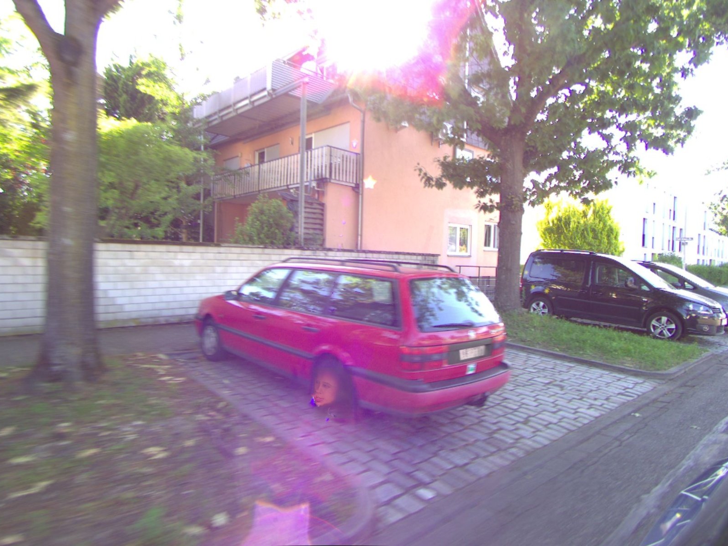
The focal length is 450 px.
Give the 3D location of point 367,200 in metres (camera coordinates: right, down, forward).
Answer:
(0.11, -2.38, 15.37)

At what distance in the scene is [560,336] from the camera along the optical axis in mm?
8583

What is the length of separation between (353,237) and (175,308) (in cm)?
818

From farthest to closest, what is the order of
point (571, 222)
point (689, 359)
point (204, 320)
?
point (571, 222) > point (689, 359) > point (204, 320)

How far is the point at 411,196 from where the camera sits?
1701cm

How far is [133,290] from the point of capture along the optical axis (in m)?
7.50

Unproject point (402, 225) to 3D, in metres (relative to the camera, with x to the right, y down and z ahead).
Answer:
(1.41, -1.67, 16.79)

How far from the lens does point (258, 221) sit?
12.9 m

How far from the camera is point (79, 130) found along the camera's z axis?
4.04 m

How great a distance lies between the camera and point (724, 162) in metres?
47.1

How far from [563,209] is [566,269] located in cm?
1199

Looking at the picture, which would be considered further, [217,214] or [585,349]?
[217,214]

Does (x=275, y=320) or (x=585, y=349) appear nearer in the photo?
(x=275, y=320)

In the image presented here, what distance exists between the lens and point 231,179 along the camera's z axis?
16.2m

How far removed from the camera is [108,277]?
719 centimetres

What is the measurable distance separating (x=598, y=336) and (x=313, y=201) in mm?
8826

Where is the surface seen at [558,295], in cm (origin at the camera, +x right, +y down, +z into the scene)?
(484, 54, 1172)

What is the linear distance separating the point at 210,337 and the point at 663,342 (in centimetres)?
787

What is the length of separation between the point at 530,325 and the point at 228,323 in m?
6.22

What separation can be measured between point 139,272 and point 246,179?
1088 centimetres

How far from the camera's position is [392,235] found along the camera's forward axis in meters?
16.4

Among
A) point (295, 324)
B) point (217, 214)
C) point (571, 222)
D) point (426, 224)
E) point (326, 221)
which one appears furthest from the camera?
point (571, 222)
